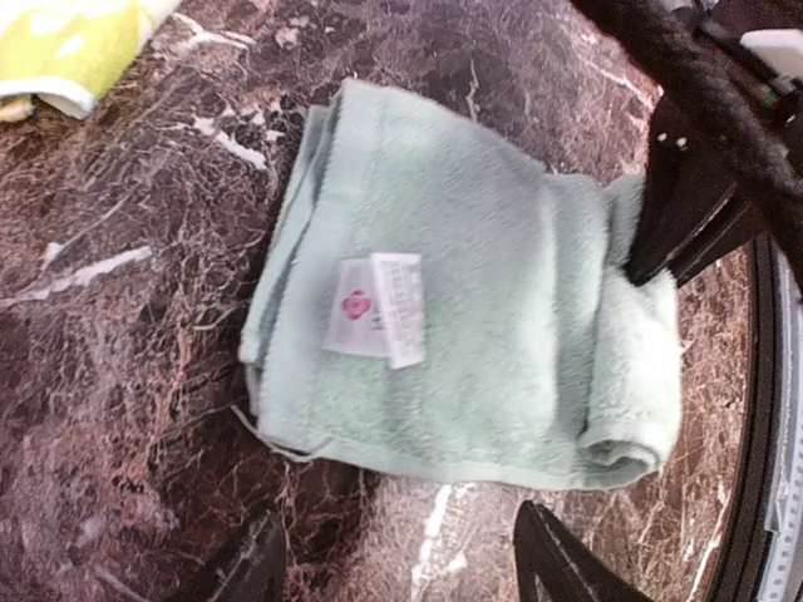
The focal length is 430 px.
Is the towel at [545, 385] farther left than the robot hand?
No
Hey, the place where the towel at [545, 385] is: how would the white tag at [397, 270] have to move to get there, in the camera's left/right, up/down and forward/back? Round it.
Right: 2 inches, then down: 1 inch, then forward: 0 inches
